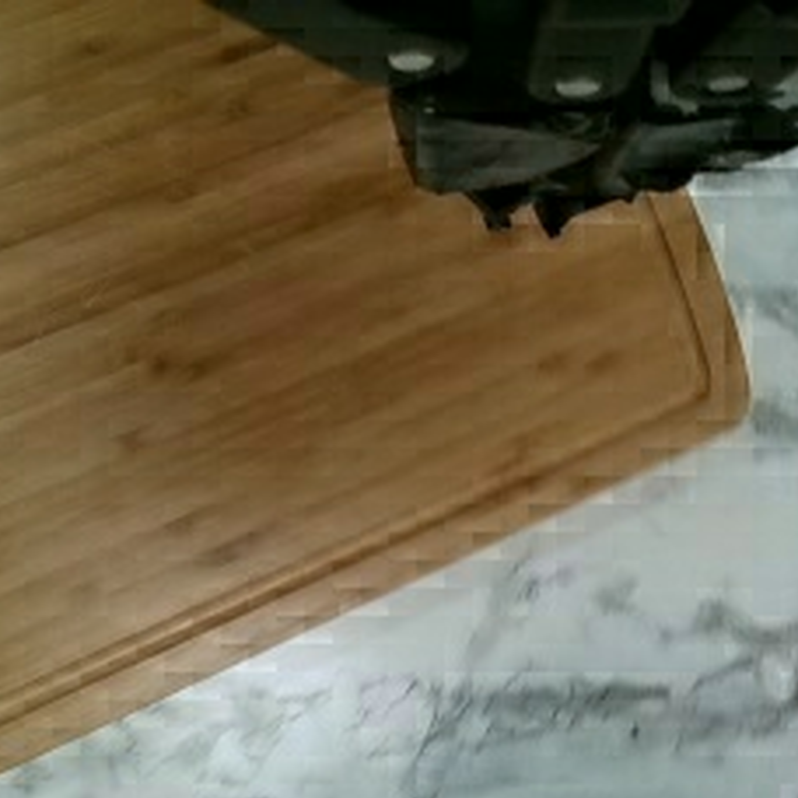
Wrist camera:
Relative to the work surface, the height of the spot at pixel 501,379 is 19 mm.
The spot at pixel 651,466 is 19 mm above the work surface.
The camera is 415 mm above the work surface.
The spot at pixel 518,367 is 19 mm above the work surface.
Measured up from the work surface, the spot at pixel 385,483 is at 18 mm.
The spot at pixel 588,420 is 20 mm above the work surface.
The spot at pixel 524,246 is 17 mm above the work surface.
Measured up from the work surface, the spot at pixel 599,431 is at 20 mm.
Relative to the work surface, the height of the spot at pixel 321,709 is 0 mm.
